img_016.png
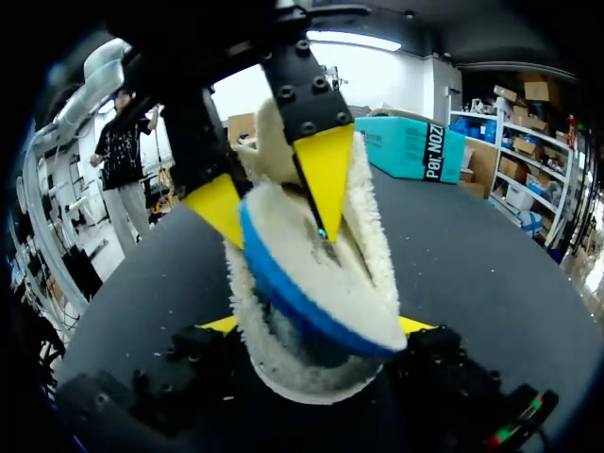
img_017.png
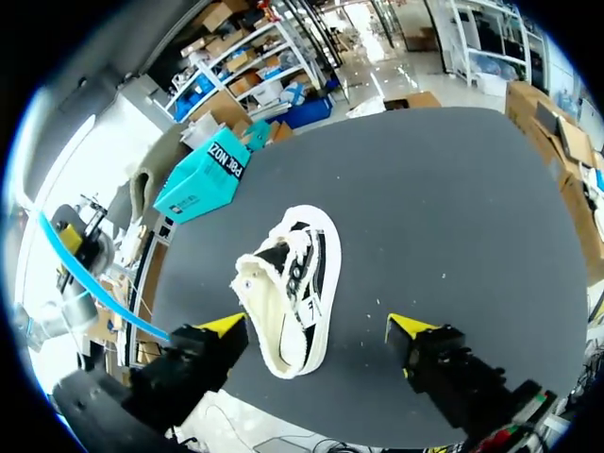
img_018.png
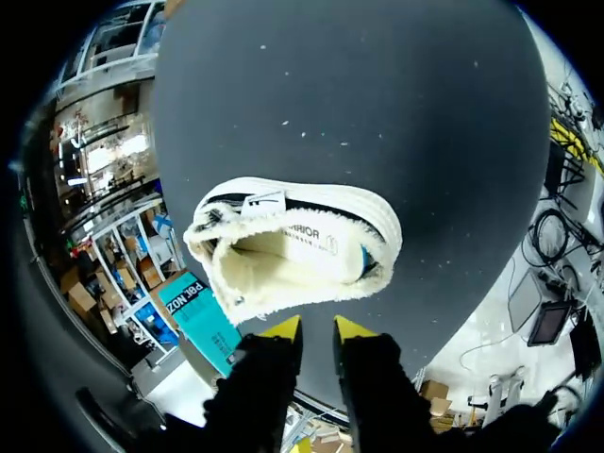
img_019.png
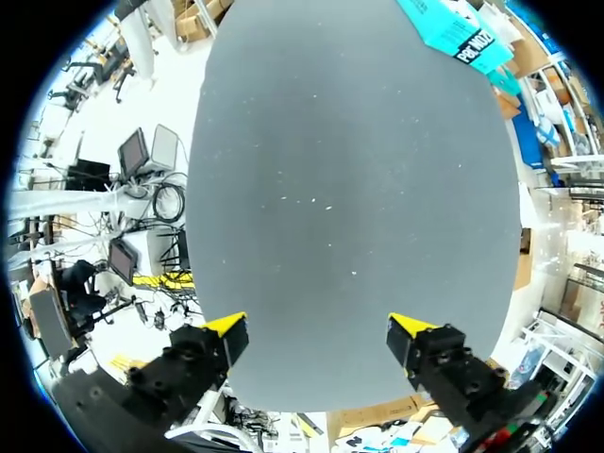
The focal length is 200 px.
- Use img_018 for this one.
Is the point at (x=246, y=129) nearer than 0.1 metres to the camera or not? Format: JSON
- {"estimate": false}
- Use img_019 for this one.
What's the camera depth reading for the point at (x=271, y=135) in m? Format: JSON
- {"estimate_m": 0.248}
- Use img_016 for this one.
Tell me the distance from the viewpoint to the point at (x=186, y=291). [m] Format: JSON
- {"estimate_m": 0.139}
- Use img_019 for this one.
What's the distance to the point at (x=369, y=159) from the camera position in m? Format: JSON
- {"estimate_m": 0.257}
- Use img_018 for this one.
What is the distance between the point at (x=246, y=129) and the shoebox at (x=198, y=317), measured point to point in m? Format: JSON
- {"estimate_m": 0.460}
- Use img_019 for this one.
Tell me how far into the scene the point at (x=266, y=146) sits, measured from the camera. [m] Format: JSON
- {"estimate_m": 0.250}
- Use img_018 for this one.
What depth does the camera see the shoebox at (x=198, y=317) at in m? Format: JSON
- {"estimate_m": 0.425}
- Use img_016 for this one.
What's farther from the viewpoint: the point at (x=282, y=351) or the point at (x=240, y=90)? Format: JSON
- {"estimate": "point at (x=240, y=90)"}
